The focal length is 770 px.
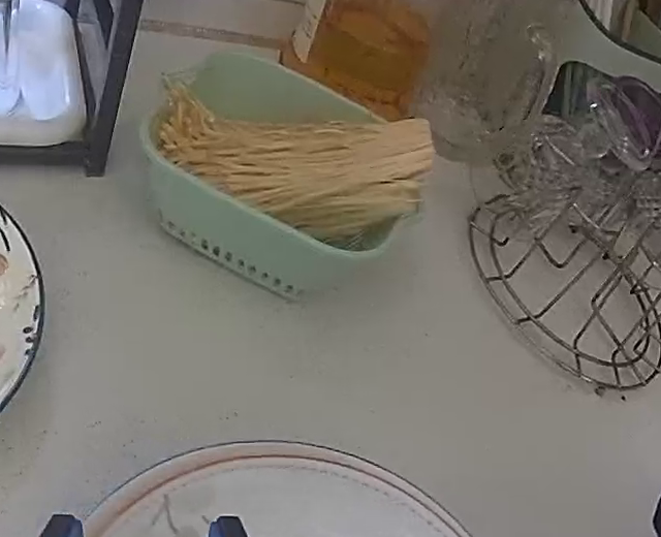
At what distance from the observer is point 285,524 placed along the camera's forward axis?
0.946ft

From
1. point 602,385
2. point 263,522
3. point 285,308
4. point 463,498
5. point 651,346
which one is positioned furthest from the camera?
point 651,346

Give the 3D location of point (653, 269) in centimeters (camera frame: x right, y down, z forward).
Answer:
(27.2, -0.6, 61.1)

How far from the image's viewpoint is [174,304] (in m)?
0.38

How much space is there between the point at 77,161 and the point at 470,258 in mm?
254

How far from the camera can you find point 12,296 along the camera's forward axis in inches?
12.79

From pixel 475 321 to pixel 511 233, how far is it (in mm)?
103

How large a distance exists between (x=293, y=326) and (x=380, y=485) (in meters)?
0.12

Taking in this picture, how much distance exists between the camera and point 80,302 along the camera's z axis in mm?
360

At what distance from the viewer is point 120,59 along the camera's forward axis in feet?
1.23

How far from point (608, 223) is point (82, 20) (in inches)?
15.84

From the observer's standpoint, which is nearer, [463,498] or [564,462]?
[463,498]

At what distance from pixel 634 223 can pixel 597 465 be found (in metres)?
0.18

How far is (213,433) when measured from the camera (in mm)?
340

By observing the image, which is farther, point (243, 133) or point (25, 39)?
point (25, 39)

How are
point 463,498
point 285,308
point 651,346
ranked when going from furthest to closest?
point 651,346 → point 285,308 → point 463,498

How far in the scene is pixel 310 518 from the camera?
29.1 centimetres

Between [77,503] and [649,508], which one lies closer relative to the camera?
[77,503]

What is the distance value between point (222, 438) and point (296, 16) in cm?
36.3

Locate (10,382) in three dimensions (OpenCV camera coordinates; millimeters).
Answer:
(-125, 44, 285)

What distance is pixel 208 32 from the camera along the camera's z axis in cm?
57.0

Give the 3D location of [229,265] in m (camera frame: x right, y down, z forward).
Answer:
(-0.052, -0.001, 0.403)

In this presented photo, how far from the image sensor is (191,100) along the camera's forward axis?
1.322ft
